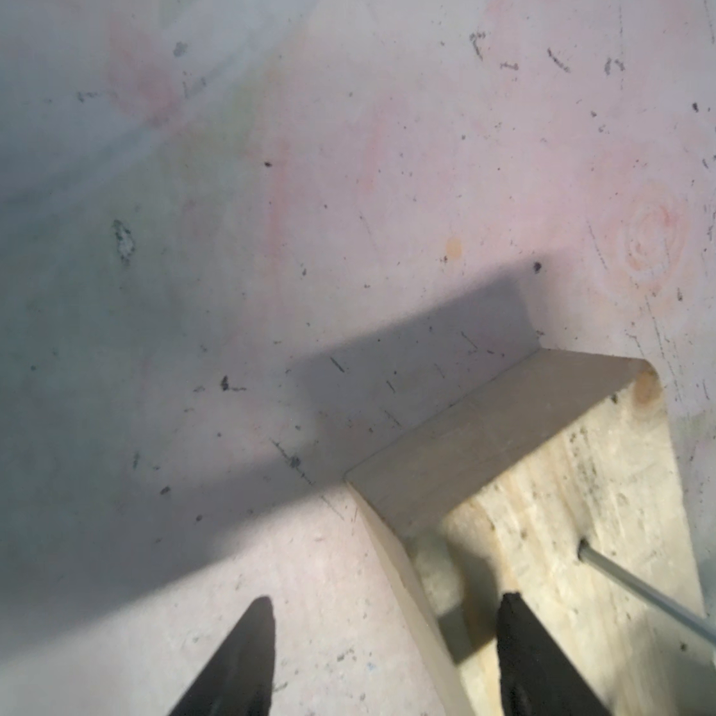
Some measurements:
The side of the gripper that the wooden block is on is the right.
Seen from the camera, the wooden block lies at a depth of 3.8 in.
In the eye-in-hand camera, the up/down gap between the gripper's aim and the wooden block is 1.0 in up.
